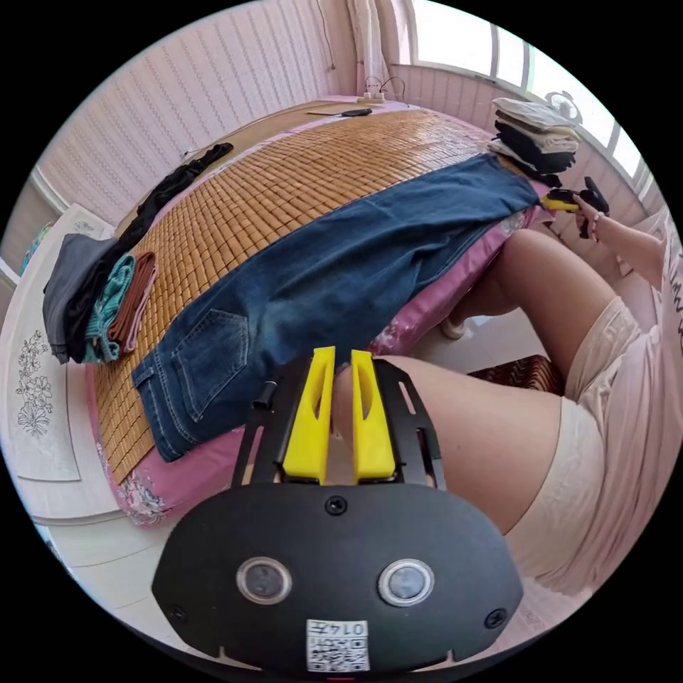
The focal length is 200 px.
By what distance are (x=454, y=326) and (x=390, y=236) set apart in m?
0.632

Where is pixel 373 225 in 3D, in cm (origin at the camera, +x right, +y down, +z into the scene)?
(5.8, -23.5, 34.2)

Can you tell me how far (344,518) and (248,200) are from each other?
0.687 m

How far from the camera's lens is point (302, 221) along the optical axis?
0.381 metres

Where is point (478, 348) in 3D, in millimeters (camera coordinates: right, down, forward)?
(626, 2, 807)

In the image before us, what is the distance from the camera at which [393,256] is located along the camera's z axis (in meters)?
0.325

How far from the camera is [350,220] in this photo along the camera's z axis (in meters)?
0.345

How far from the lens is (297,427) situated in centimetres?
7.3

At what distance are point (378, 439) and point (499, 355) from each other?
102.5 centimetres

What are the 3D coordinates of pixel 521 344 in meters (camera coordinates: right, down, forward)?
(0.915, -0.017, 0.790)

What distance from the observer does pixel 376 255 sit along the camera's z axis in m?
0.324

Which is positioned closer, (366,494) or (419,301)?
(366,494)

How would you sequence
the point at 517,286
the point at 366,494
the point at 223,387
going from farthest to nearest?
1. the point at 517,286
2. the point at 223,387
3. the point at 366,494

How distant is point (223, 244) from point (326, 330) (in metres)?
0.364

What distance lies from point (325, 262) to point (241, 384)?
24.1cm

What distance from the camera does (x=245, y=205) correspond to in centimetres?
44.2

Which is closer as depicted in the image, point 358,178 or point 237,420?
point 237,420

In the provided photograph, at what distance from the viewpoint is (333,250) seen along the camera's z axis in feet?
1.075

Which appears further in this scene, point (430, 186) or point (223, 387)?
point (430, 186)

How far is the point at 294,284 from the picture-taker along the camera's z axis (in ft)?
1.024

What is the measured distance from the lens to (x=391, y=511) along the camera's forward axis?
4.4 cm

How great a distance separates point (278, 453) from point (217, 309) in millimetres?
347

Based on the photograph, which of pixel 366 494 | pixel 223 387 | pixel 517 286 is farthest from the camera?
pixel 517 286
